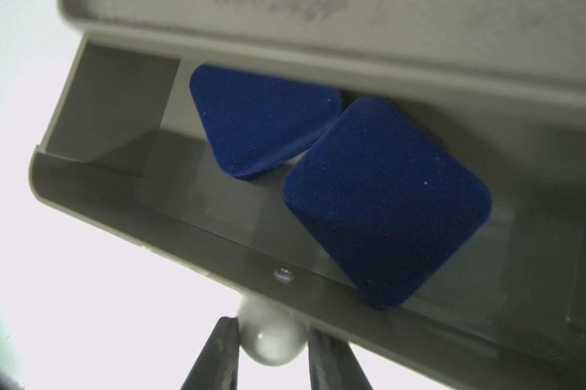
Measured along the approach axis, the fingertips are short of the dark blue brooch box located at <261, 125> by 2.5 inches.
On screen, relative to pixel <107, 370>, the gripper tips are higher.
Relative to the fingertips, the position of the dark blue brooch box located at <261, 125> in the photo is higher.
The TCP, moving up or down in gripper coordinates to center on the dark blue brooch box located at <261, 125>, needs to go 1.5 inches up.
